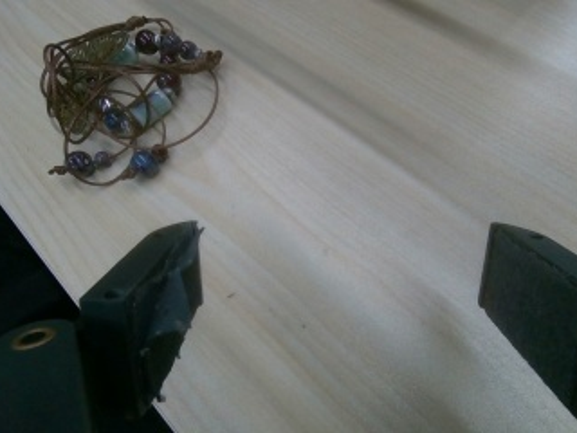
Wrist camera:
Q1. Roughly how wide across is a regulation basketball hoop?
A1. A regulation basketball hoop is about 18 inches (46 cm) across on the inside.

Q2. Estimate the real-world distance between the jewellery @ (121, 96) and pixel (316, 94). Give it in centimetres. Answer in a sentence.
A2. Measured in 3D, the distance from the jewellery @ (121, 96) to pixel (316, 94) is 8.3 centimeters.

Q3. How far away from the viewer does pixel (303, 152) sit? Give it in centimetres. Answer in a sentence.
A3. Seen from the camera, pixel (303, 152) lies at a depth of 15.0 centimeters.

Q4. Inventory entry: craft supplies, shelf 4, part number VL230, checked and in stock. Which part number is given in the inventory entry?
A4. The part number is VL230.

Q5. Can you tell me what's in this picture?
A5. A tangle of brown cord strung with blue and dark beads lies on a pale wood-grain table, with two dark gripper fingers at the lower edges.

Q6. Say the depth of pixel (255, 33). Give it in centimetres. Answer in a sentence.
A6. The distance from the camera to pixel (255, 33) comes out to 17.9 centimeters.

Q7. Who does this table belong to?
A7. I can't tell from the photo who owns the table.

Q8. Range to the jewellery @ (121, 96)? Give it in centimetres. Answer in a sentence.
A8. The jewellery @ (121, 96) is at a depth of 16.9 centimeters.

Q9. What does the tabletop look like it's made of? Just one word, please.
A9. Wood

